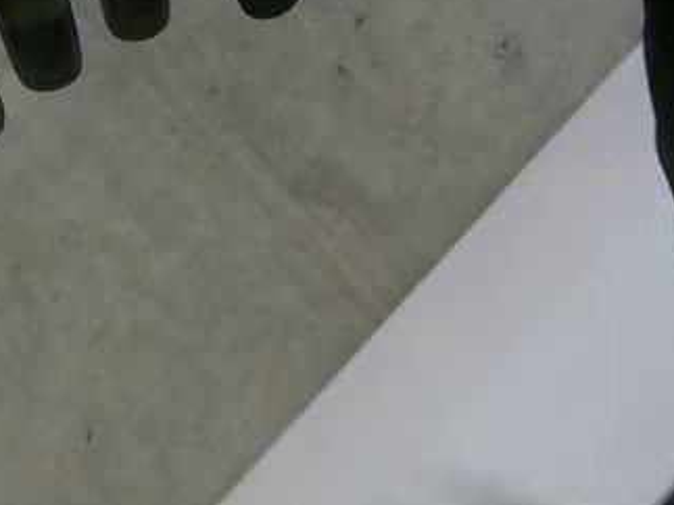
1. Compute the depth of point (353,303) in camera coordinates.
23.7 inches.
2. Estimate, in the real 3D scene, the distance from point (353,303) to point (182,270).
5.0 inches.
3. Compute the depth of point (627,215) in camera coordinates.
19.4 inches.
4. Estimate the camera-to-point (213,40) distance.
22.5 inches.
